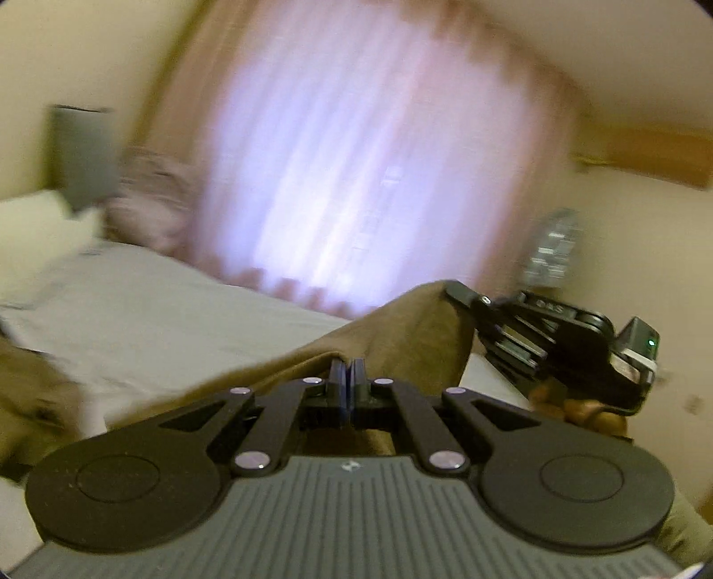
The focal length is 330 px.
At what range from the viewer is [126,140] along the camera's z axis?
1308mm

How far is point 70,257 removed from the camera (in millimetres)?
805

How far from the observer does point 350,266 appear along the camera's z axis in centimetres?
200.7

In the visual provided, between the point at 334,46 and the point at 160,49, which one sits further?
the point at 334,46

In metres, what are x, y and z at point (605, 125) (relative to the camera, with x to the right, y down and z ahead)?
(2.136, -1.338, 1.944)

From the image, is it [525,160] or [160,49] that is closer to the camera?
[160,49]

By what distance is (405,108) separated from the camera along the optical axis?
68.43 inches

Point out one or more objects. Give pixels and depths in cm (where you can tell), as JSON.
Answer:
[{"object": "curtain", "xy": [356, 156], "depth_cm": 178.6}, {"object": "bed", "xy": [169, 303], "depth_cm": 95.8}, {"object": "brown garment", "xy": [400, 330]}]

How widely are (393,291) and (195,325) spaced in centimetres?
141.8

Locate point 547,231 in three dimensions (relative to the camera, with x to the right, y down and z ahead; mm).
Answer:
(1420, -381, 2089)

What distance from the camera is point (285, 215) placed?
71.14 inches

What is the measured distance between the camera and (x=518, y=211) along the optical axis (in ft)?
6.982

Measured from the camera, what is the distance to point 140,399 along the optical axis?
0.568m

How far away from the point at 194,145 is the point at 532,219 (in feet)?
7.555

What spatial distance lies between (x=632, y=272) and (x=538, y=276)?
2.357 feet

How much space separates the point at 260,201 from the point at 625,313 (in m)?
2.410

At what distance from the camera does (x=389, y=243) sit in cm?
201.5

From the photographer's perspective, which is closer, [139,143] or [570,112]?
[139,143]
